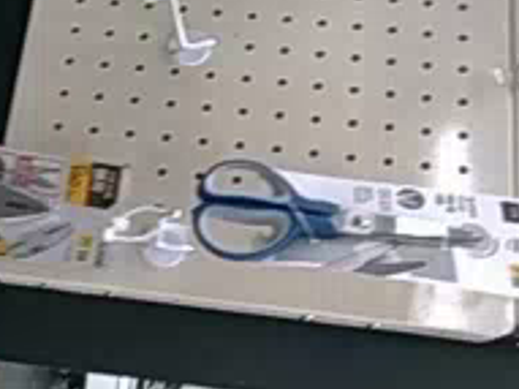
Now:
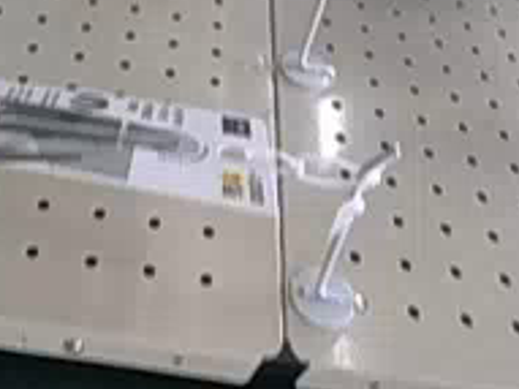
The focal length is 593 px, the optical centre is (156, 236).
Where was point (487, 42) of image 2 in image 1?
out of view
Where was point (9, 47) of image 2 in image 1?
[301, 88]
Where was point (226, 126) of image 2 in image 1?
[505, 212]
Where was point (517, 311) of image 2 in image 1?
out of view
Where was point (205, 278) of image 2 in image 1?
hidden
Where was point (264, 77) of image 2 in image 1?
[505, 92]
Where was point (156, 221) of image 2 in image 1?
hidden
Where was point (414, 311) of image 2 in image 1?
out of view
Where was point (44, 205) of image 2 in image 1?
hidden
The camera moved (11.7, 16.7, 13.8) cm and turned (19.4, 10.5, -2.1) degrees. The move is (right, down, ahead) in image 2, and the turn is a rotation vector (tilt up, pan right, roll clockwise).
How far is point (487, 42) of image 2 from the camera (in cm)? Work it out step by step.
Same point in image 1: out of view, so can't triangulate
Depth by eye ≈ 44.7 cm
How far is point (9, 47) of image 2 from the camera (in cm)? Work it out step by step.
Same point in image 1: (301, 88)
Lens distortion: small
Without the rotation = (301, 88) rotated by (-19.4, -10.5, 2.1) degrees = (188, 297)
Parallax in y = 297 − 47 = 250 px
Pixels from centre = 297 − 236 = 61 px
Depth = (focal length × move down − pixels from centre × move ahead) ÷ parallax = (593 × 16.7 − 61 × 13.8) ÷ 250 = (9903.1 − 841.8) ÷ 250 = 9061.3 ÷ 250 = 36.2 cm
